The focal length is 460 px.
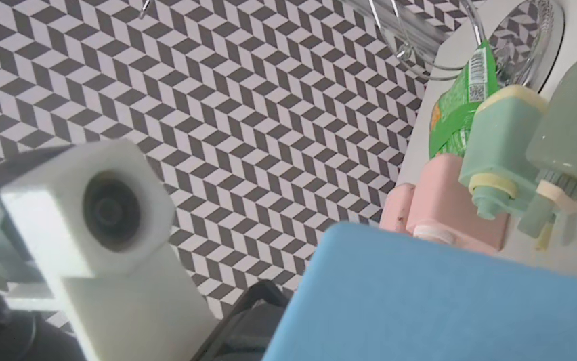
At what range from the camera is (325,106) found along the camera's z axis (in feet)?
2.563

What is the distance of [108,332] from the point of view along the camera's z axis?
0.462ft

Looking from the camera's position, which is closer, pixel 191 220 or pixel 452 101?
pixel 452 101

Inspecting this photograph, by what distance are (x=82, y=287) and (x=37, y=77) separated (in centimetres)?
61.9

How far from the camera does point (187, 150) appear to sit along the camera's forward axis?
719 millimetres

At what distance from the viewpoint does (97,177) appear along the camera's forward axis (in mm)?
137

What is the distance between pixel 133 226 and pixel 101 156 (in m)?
0.020

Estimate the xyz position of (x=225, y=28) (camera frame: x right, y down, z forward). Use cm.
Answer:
(-8.7, -20.9, 75.7)

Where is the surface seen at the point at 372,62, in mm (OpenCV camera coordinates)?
(151, -185, 810)

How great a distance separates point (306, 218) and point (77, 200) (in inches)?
24.61

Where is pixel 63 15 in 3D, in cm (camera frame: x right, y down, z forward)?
(-28.8, -19.5, 69.7)

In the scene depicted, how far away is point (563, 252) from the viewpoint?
272 millimetres

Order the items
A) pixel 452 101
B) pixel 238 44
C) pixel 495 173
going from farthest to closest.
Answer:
pixel 238 44, pixel 452 101, pixel 495 173

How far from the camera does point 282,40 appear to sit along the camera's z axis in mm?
777

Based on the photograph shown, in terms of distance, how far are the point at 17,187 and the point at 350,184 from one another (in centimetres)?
66.4

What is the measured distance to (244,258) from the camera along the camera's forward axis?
28.23 inches

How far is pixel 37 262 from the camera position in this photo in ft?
0.446

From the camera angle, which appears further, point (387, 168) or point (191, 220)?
point (387, 168)

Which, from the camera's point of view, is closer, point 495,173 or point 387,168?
point 495,173

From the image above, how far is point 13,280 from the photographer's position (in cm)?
14.8

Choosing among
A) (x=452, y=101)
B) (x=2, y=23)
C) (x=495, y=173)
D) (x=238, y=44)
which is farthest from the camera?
(x=238, y=44)

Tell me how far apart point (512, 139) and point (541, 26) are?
185 millimetres

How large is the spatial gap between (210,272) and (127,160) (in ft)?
1.897
